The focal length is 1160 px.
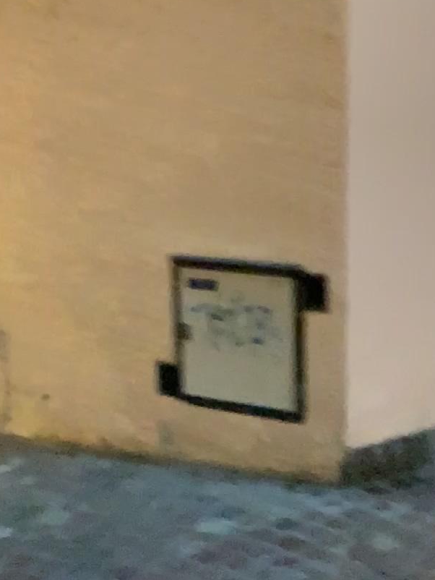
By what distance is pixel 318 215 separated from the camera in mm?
3741

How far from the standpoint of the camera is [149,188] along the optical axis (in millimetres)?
4096

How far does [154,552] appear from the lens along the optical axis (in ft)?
11.2

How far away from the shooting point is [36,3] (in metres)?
4.22

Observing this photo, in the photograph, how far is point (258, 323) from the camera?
395 cm

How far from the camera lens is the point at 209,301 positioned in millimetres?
4045

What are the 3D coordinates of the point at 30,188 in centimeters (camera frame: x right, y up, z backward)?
(-70, 38, -440)

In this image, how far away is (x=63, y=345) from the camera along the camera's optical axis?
4464 millimetres

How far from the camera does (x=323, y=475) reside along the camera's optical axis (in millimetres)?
3907

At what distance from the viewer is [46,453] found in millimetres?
4500

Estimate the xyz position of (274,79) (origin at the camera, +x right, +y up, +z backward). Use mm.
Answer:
(183, 669, -3747)
